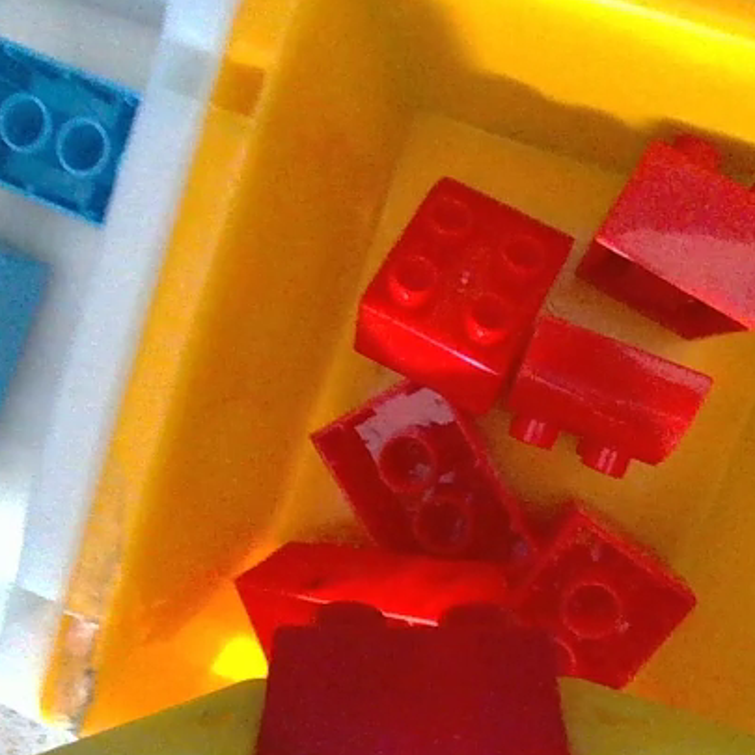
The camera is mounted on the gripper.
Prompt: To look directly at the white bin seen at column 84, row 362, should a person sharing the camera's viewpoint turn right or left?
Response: left

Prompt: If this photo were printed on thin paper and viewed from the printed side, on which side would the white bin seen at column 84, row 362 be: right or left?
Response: left

